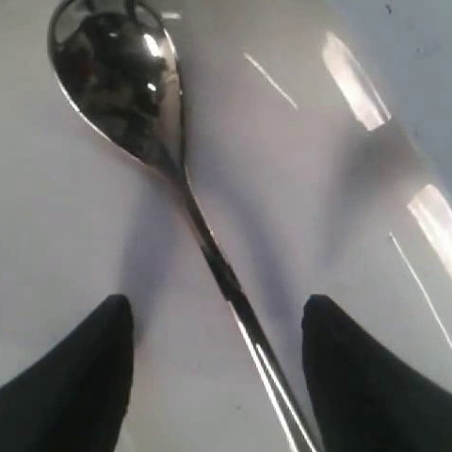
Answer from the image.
Q1. Which way is the steel spoon near (114, 79) from the gripper, left or right?
A1. left

Q2. Report the steel spoon near (114, 79)'s offset above or below the gripper's aim line in the gripper's own frame. I need it in centimetres. Round it.
A2. 6 centimeters up

